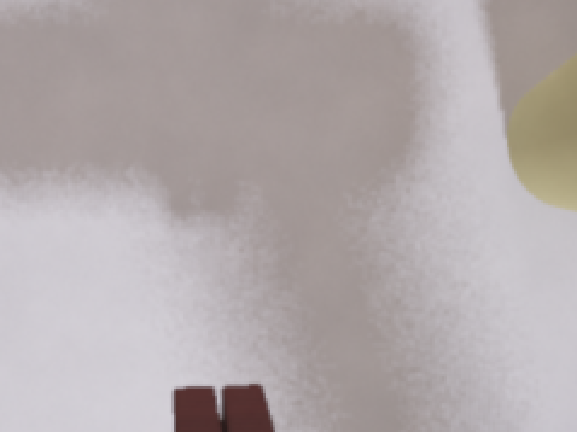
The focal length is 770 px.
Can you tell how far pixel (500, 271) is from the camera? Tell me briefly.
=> Close to 26.9 cm.
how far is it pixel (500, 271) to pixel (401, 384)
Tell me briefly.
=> 5.3 cm or so.
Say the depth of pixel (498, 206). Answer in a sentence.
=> Its depth is about 26.9 cm.
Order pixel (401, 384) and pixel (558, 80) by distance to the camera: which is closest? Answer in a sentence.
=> Pixel (558, 80) is the nearer one.
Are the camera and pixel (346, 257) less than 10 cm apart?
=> No.
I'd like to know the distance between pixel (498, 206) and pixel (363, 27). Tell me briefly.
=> Best guess: 7.8 cm.
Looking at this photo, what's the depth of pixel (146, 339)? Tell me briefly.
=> Approximately 25.6 cm.
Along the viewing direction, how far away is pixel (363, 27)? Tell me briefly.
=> Approximately 26.5 cm.
